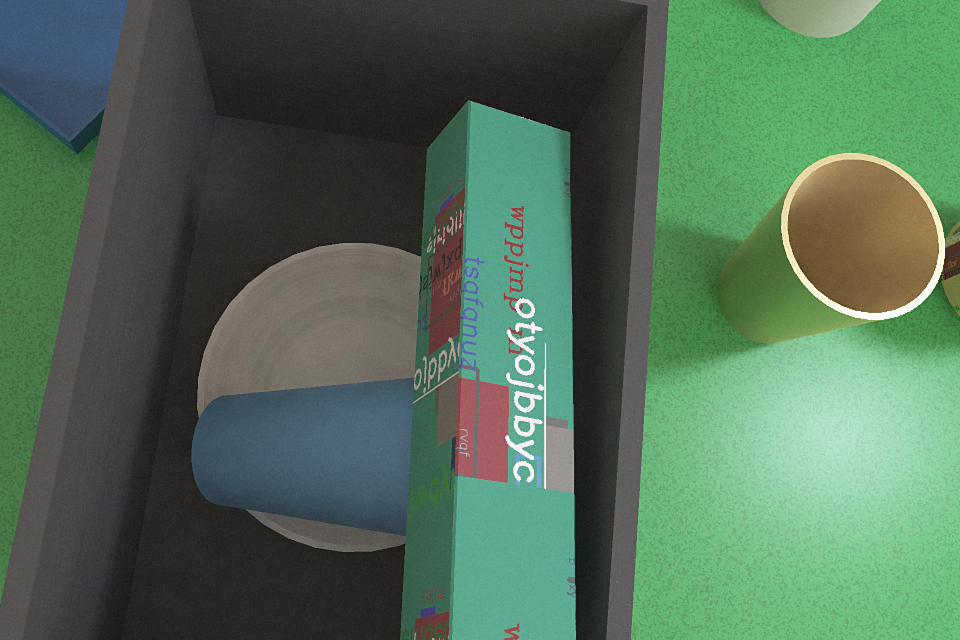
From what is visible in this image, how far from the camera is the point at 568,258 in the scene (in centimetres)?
38.0

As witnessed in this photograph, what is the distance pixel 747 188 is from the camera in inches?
22.33

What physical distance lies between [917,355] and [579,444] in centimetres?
25.9

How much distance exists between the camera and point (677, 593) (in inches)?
19.99

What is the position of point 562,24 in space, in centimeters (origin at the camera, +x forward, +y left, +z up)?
(40.8, -3.4, 12.1)

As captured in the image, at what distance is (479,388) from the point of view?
0.342m

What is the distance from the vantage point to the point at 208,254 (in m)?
0.509

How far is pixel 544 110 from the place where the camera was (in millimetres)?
484

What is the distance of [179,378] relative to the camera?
1.616ft

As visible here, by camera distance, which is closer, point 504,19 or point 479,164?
point 479,164

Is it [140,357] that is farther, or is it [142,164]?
[140,357]

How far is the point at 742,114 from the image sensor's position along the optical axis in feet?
1.896

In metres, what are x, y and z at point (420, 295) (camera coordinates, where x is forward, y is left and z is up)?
(0.390, 0.023, 0.010)

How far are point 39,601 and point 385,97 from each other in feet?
0.913

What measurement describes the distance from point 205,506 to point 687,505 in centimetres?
24.4

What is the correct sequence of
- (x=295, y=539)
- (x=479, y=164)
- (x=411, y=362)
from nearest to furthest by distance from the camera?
(x=479, y=164)
(x=295, y=539)
(x=411, y=362)

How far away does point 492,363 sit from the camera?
34.8cm

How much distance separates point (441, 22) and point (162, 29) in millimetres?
112

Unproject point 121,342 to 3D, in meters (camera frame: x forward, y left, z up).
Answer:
(0.381, 0.137, -0.009)

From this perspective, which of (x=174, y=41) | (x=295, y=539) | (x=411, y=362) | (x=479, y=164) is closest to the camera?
(x=479, y=164)

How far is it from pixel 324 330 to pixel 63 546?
19.2 centimetres

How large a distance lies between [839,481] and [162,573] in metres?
0.351
